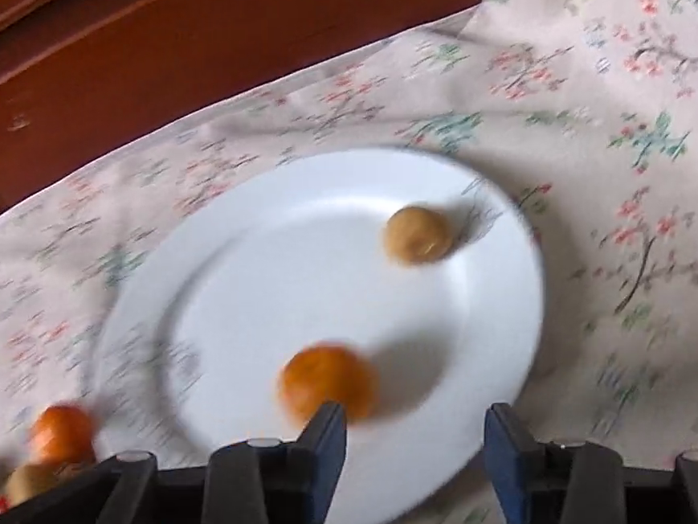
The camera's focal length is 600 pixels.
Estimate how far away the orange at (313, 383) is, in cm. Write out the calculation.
True size ~ 3.6 cm
Edges: (278, 386), (376, 380)
Apparent size = sqrt((376 - 278)**2 + (386 - 380)**2) = 98 px
Depth = focal length * true size / apparent size = 600 * 3.6 / 98 = 22.0 cm
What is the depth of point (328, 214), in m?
0.301
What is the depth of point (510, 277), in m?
0.237
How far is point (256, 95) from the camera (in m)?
0.390
